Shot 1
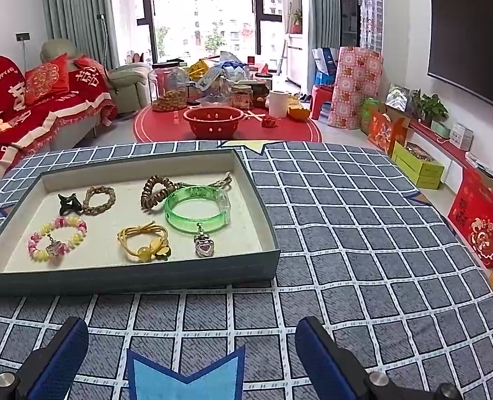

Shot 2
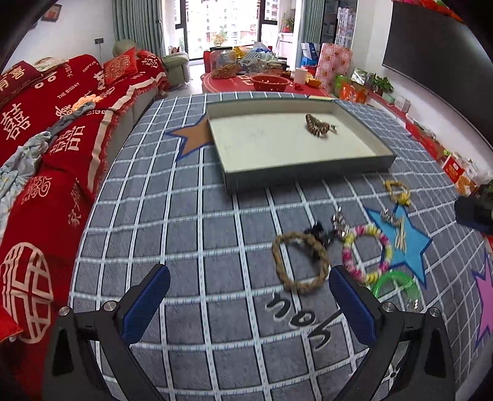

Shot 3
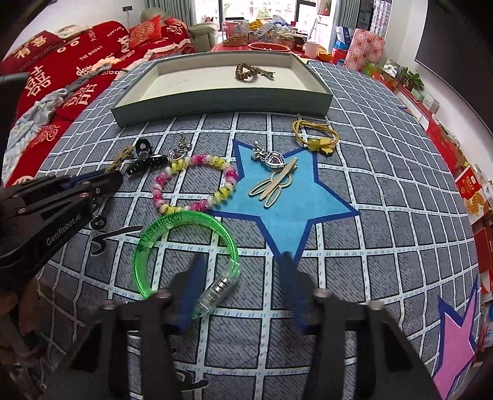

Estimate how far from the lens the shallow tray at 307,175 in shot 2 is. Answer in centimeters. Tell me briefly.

Estimated at 22.4 centimeters.

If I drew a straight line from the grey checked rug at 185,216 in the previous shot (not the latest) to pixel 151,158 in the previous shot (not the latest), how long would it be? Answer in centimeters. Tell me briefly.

Estimated: 13.5 centimeters.

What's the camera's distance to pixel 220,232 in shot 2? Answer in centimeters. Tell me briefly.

Around 18.7 centimeters.

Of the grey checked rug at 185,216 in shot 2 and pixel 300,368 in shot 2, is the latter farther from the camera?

no

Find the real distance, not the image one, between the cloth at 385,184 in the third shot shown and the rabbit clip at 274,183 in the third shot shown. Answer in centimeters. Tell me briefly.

Somewhere around 12.8 centimeters.

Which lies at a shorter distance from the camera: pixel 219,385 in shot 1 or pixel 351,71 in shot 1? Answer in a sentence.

It looks like pixel 219,385 in shot 1 is nearer.

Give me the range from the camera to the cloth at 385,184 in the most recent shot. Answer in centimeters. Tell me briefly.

16.0 centimeters, roughly.

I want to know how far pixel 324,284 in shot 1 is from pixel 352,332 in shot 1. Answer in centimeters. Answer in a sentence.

It comes to 5.5 centimeters.

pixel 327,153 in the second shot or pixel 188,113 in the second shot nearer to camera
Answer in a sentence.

The nearer one is pixel 327,153 in the second shot.

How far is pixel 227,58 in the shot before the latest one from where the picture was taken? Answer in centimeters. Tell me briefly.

Looks like 97.3 centimeters.

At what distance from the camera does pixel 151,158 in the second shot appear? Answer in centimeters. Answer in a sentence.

The camera is 26.0 centimeters from pixel 151,158 in the second shot.

